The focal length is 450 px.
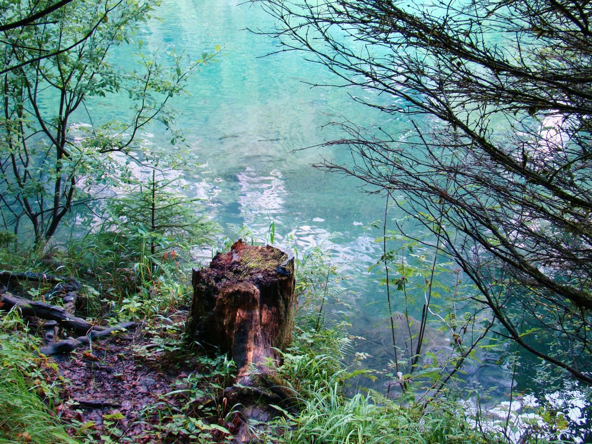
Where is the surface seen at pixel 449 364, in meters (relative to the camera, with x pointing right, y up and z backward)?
(1.58, -1.47, -4.62)

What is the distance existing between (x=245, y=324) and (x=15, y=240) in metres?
3.43

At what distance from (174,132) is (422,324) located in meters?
3.44

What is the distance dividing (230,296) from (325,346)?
1.03m

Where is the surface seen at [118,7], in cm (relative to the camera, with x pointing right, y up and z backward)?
(-190, 229, -478)

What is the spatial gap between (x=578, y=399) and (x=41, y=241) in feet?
19.5

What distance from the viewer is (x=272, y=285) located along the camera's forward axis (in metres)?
3.38

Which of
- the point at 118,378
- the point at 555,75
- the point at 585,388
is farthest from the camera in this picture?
the point at 585,388

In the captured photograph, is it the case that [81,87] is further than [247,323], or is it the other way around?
[81,87]

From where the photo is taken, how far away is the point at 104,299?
4.03 m

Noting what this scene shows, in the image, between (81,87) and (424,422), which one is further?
(81,87)

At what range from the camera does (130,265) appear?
4723 mm

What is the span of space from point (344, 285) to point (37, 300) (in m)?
3.79

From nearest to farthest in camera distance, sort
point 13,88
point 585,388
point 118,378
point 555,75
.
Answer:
point 555,75 → point 118,378 → point 585,388 → point 13,88

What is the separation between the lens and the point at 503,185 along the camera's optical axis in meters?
2.38

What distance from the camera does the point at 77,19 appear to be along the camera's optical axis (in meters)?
4.75

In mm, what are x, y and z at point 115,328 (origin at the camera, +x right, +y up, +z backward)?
(-1376, -815, -3420)

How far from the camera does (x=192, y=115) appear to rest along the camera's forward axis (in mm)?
11461

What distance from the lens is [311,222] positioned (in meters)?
7.58

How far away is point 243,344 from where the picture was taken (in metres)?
3.17

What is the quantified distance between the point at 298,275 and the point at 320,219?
9.93 feet

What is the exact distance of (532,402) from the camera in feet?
14.3

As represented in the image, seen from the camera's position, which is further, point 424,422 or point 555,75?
point 424,422
